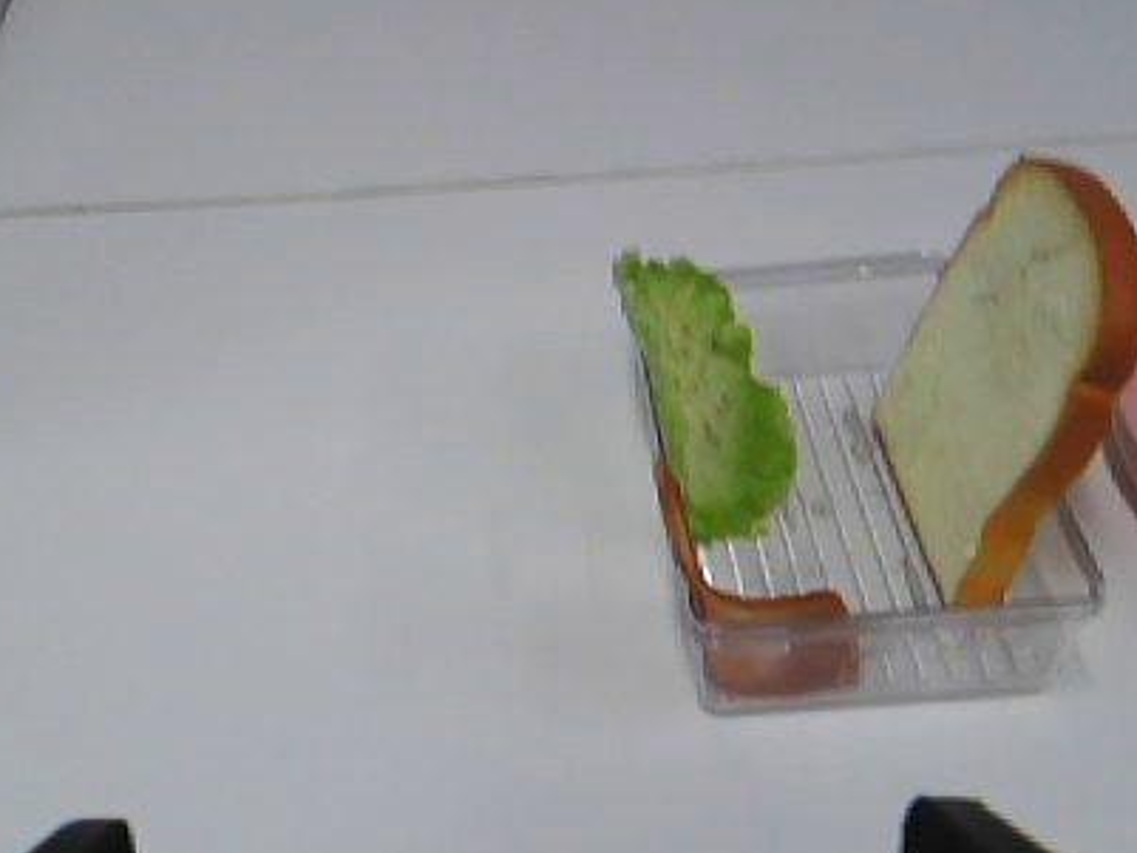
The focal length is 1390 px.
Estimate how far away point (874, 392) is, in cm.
59.3
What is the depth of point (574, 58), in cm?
80.1
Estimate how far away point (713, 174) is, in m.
0.715
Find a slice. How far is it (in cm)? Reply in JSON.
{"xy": [1013, 366], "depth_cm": 47.1}
